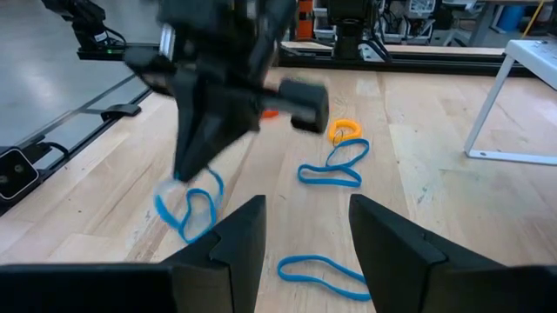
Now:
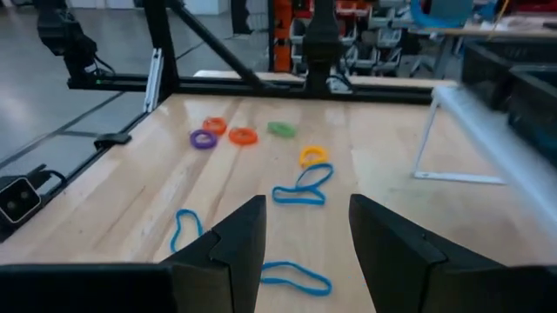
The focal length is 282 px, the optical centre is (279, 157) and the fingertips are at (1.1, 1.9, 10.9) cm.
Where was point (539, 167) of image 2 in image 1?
out of view
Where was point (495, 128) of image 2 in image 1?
out of view
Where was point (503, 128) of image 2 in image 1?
out of view
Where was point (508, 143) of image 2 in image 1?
out of view
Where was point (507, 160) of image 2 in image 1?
out of view
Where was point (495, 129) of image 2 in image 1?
out of view
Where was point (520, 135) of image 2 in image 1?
out of view
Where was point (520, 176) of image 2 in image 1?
out of view
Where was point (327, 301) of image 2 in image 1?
[367, 305]
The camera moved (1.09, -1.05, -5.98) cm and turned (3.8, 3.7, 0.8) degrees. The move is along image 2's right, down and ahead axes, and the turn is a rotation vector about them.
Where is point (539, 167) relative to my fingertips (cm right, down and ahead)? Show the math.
In image 1: out of view, so can't triangulate
Depth by eye ≈ 21.5 cm
Right of the camera ≈ 20.0 cm
Down from the camera ≈ 0.7 cm
From the fingertips = (right, down, depth) − fingertips = (20.0, 0.7, 21.5) − (1.1, 1.9, 10.9) = (18.9, -1.2, 10.6) cm
Is that point where the fingertips would close? no
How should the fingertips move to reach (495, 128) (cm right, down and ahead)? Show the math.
In image 1: out of view, so can't triangulate
Depth by eye ≈ 26.5 cm
Right of the camera ≈ 20.5 cm
Down from the camera ≈ -2.8 cm
From the fingertips = (right, down, depth) − fingertips = (20.5, -2.8, 26.5) − (1.1, 1.9, 10.9) = (19.4, -4.7, 15.6) cm
Is that point where the fingertips would close? no
